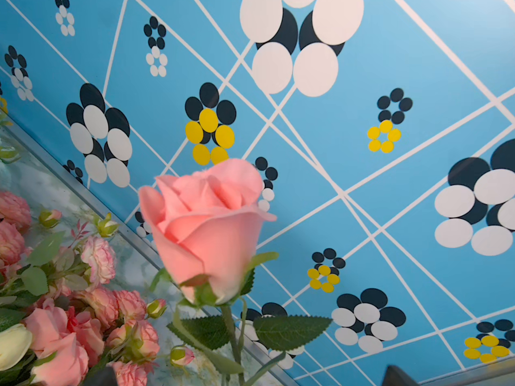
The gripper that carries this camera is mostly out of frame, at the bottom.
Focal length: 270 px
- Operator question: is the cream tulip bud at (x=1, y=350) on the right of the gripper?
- No.
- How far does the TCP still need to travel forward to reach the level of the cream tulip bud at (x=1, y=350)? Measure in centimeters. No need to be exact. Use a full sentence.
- Along where the gripper points, the separation between its tips and the cream tulip bud at (x=1, y=350) is 14 cm.
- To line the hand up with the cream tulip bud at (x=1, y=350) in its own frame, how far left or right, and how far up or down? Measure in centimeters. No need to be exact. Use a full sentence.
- The alignment correction needed for the cream tulip bud at (x=1, y=350) in the gripper's own frame is 25 cm left and 15 cm down.
